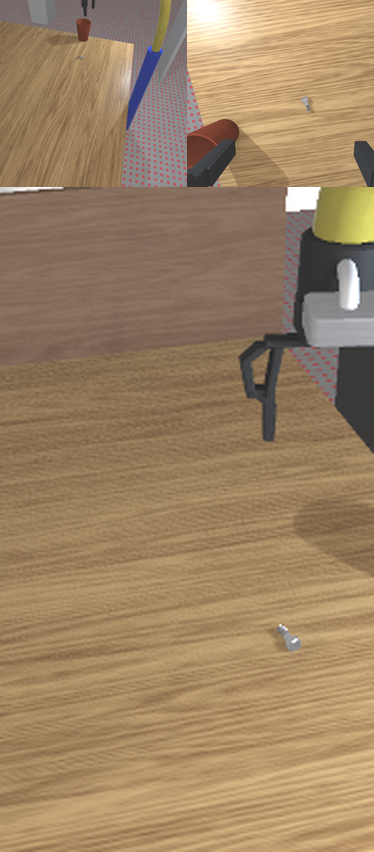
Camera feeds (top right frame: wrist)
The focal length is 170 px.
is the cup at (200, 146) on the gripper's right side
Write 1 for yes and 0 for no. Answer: 0
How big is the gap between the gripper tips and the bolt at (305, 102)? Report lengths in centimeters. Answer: approx. 24.8cm
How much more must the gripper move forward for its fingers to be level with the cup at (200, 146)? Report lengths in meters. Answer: approx. 0.199m
